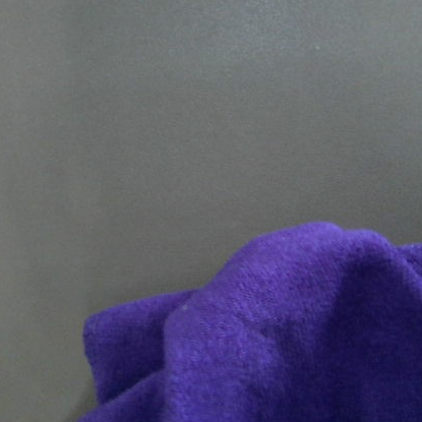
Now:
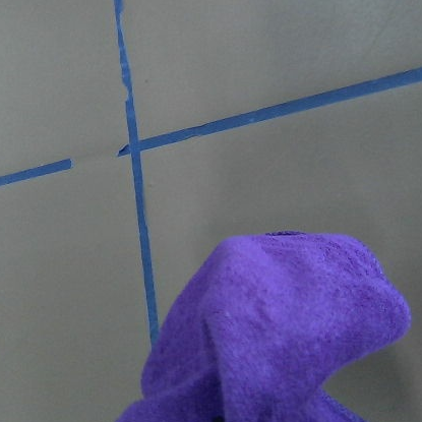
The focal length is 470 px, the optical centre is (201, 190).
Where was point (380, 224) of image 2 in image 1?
[392, 110]
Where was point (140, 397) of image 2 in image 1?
out of view
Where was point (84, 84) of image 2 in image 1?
out of view
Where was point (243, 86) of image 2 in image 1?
out of view
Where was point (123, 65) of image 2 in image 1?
out of view
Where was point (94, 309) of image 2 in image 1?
out of view
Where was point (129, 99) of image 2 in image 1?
out of view
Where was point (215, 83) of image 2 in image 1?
out of view
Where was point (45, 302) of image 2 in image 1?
out of view
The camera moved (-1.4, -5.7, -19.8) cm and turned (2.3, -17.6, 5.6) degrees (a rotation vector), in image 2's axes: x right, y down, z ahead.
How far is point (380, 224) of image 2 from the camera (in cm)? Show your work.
Same point in image 1: (392, 110)
Lens distortion: small
Without the rotation = (392, 110) rotated by (-2.3, 17.6, -5.6) degrees = (578, 86)
Disparity in x = 578 − 380 = 198 px
Pixels from centre = 578 − 201 = 377 px
Depth = (focal length × move right − pixels from centre × move ahead) ÷ disparity = (470 × (-1.4) − 377 × (-19.8)) ÷ 198 = (-658 − (-7464.6)) ÷ 198 = 6806.6 ÷ 198 = 34.4 cm
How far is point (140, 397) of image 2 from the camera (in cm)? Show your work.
Same point in image 1: out of view, so can't triangulate
Estimated depth ≈ 41.1 cm
